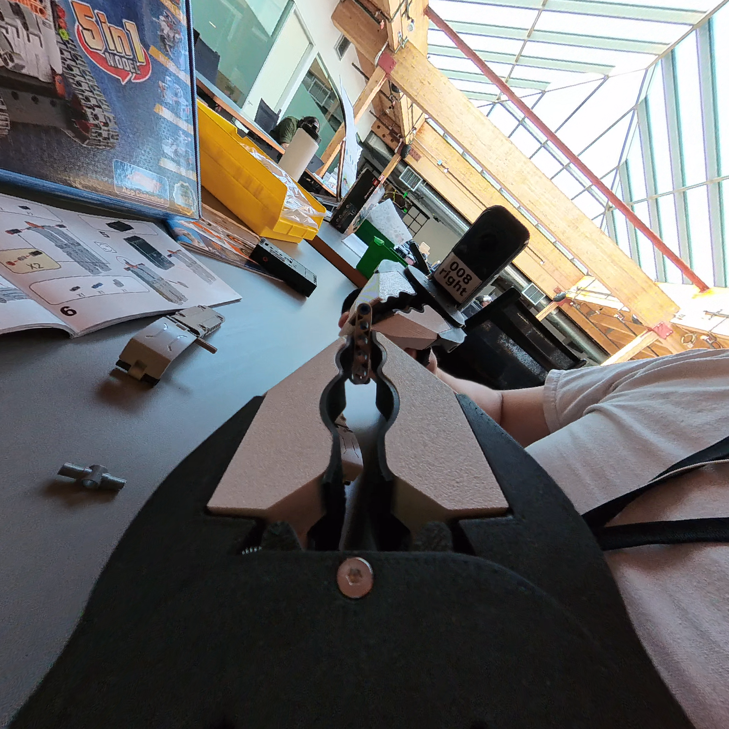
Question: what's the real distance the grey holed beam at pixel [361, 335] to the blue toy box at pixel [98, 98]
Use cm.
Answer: I'd say 29.1 centimetres.

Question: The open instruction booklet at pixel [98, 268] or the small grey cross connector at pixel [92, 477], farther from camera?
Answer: The farther one is the open instruction booklet.

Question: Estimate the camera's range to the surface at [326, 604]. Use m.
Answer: The camera is 0.047 metres from the surface at [326, 604].

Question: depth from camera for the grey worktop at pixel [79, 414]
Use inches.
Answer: Roughly 6.0 inches.

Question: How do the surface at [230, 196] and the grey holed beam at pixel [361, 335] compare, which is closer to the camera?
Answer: The grey holed beam at pixel [361, 335] is the nearer one.

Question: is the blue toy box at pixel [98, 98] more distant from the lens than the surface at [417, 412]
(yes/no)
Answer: Yes.

